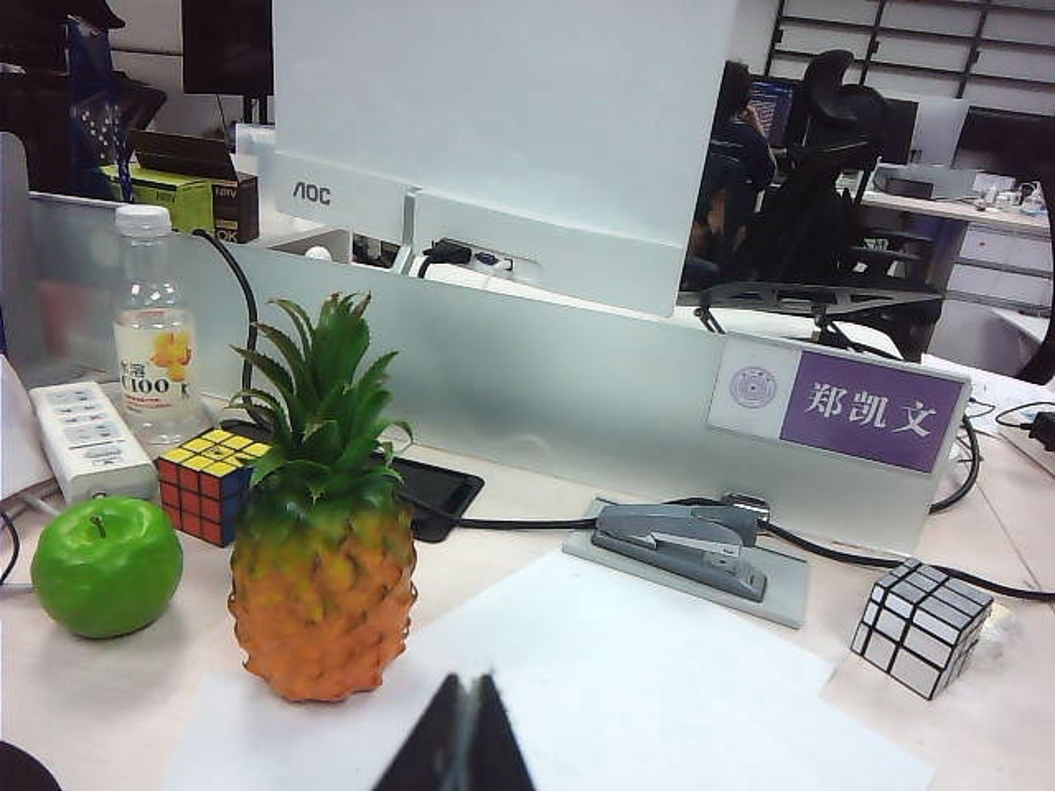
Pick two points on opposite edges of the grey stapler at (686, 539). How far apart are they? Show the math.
Physical size ≈ 5.3 cm
Edges: (675, 572), (698, 506)
Size in the image = √((698 - 675)² + (572 - 506)²) = 70 px
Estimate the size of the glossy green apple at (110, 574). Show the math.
Physical size ≈ 8.1 cm
Edges: (86, 501), (129, 631)
Size in the image = √((129 - 86)² + (631 - 501)²) = 137 px
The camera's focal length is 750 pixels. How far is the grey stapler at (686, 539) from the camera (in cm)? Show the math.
Distance = focal length · physical size / size in the image = 750 · 5.3 / 70 = 56.8 cm
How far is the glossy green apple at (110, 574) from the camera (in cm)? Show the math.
Distance = focal length · physical size / size in the image = 750 · 8.1 / 137 = 44.3 cm
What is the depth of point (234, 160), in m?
1.013
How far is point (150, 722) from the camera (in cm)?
39.6
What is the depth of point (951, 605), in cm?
48.3
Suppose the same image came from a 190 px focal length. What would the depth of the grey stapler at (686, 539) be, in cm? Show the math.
Distance = focal length · physical size / size in the image = 190 · 5.3 / 70 = 14.4 cm
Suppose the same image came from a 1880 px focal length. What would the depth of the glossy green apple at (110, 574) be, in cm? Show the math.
Distance = focal length · physical size / size in the image = 1880 · 8.1 / 137 = 111.2 cm
